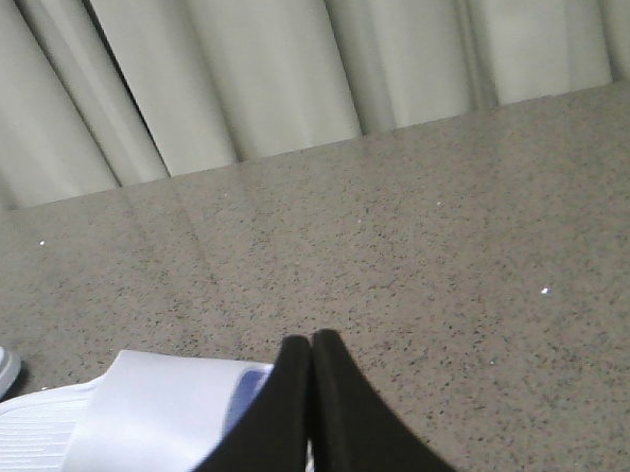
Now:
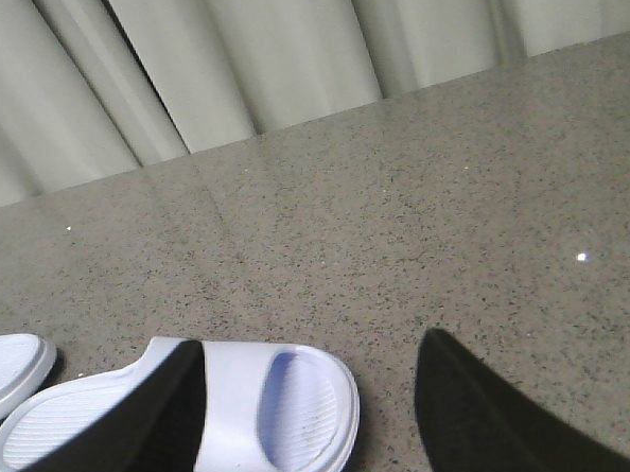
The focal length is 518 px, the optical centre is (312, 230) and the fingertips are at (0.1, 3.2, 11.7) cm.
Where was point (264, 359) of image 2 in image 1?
[232, 376]
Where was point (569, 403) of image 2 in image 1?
[528, 429]
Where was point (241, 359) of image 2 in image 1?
[208, 375]
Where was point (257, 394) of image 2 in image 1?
[223, 411]
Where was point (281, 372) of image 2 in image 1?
[249, 391]
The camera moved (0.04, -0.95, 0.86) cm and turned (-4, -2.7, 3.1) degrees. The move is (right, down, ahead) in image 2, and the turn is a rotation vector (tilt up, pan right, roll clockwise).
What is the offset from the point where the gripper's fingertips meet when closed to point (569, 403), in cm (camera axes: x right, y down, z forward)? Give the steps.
Same point in image 1: (528, 429)
Lens distortion: small
Corrected for the turn = (528, 429) rotated by (4, 2.7, -3.1) degrees = (561, 380)
Parallax in y = 380 - 403 = -23 px
Pixels from centre = 380 - 230 = 150 px
Depth = (focal length · move down - pixels from centre · move ahead) / parallax = (518 · (-0.95) - 150 · 0.86) / (-23) = (-492.1 - 129) / (-23) = -621.1 / (-23) = 27.0 cm
Right of the camera ≈ 13.2 cm
Down from the camera ≈ 8.9 cm
Offset = (right, down, depth) - fingertips = (13.2, 8.9, 27.0) - (0.1, 3.2, 11.7) = (13.1, 5.7, 15.3) cm
Between the fingers? no
